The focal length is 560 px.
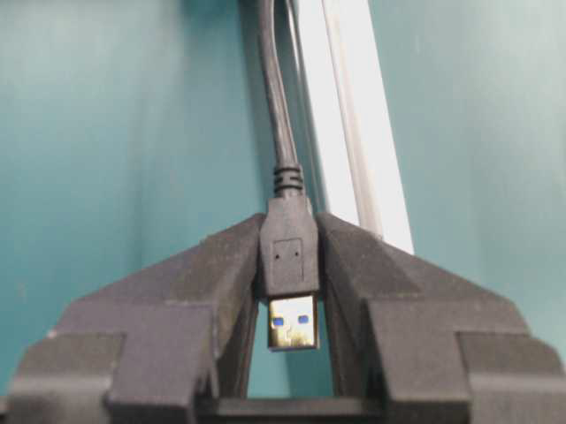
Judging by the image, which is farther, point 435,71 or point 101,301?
point 435,71

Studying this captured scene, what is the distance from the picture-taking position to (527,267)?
0.24 metres

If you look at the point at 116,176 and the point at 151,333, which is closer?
the point at 151,333

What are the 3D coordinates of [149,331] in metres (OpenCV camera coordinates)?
(-0.017, 0.017, 0.077)

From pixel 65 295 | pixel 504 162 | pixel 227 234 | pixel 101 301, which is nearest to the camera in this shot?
pixel 101 301

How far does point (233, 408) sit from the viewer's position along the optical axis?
0.234ft

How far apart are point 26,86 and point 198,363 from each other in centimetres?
20.9

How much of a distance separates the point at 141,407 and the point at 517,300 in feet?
0.67

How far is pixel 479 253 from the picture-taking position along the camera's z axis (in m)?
0.24

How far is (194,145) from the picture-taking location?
240 mm

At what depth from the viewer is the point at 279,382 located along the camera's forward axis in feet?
0.73

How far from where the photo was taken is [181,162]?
0.782ft

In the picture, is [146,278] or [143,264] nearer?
[146,278]

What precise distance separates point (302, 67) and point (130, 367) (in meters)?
0.18

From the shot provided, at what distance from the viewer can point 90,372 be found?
69 mm

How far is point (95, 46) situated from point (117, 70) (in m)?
0.01

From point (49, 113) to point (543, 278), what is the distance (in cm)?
22.1

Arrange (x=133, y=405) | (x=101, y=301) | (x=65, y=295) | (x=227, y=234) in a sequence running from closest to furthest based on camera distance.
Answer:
(x=133, y=405)
(x=101, y=301)
(x=227, y=234)
(x=65, y=295)

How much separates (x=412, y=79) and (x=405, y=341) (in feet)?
0.64

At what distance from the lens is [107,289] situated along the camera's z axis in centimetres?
9.6

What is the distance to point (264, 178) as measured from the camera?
23.8cm

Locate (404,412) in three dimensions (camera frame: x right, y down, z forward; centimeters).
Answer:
(1.6, 2.5, 6.9)

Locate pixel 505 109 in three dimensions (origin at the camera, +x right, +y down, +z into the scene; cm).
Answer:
(10.4, -4.4, 25.1)
